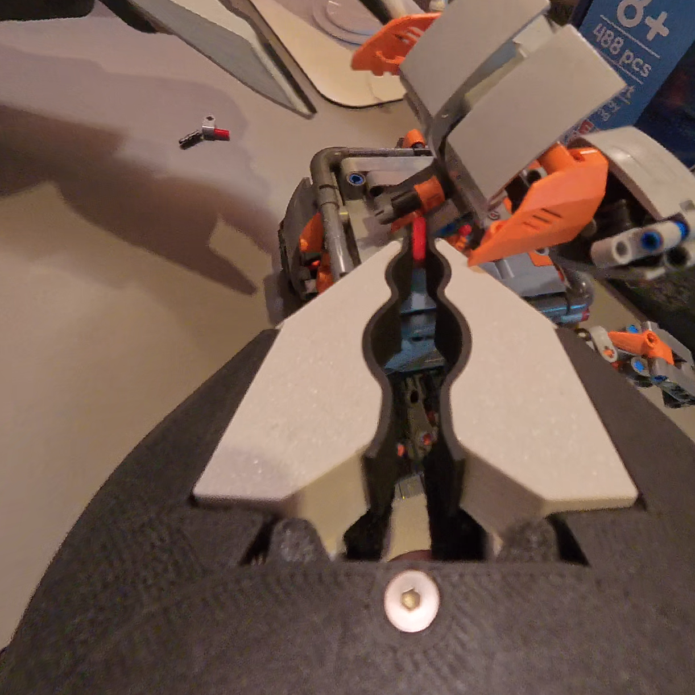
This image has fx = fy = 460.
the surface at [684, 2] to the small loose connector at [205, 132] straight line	295 millimetres
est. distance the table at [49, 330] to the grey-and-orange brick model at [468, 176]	231 millimetres
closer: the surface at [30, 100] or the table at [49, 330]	The table at [49, 330]
